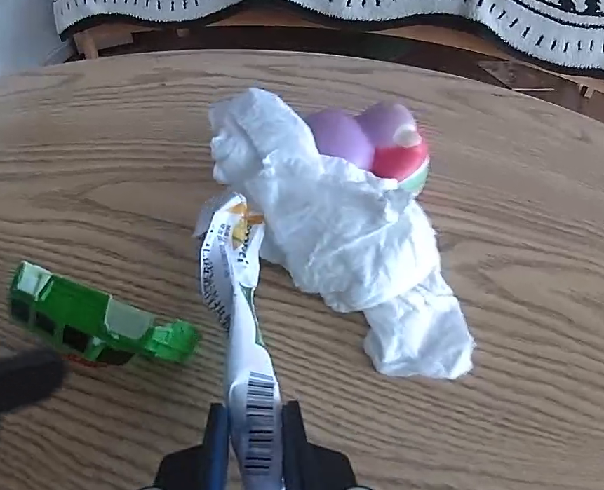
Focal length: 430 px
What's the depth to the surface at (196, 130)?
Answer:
The camera is 0.258 metres from the surface at (196, 130).
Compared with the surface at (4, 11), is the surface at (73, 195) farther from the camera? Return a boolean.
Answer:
false
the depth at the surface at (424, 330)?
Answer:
Maybe 0.147 metres.
